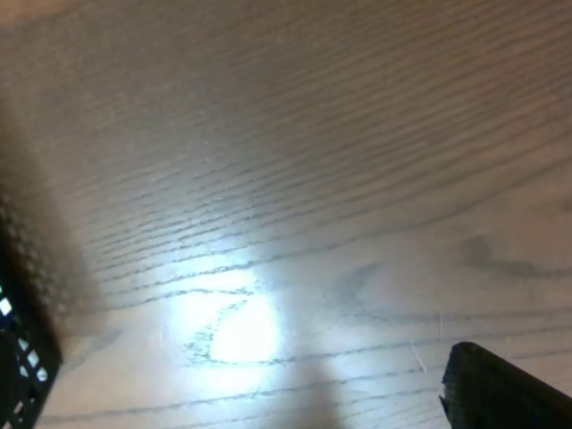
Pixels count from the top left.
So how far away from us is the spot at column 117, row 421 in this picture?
Approx. 30.0 cm
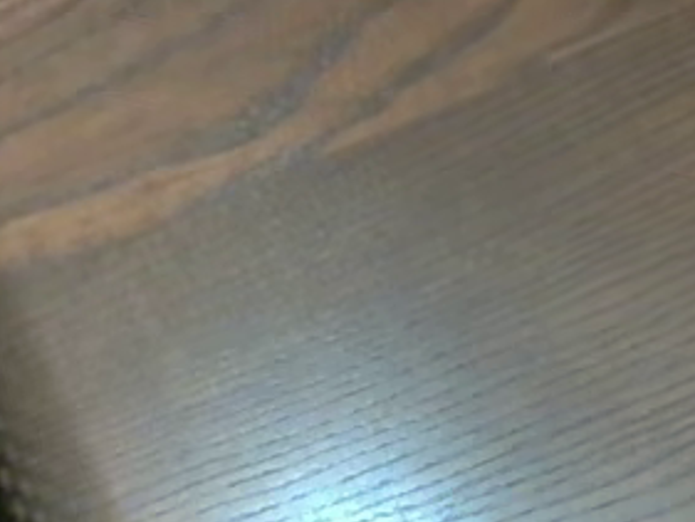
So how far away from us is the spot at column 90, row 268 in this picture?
Approx. 27.8 cm
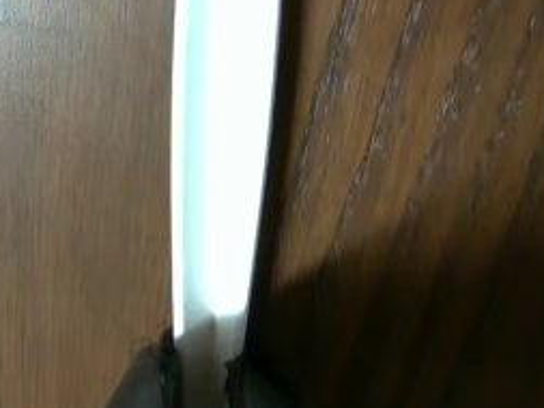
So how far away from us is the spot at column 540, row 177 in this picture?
Approx. 8.7 cm
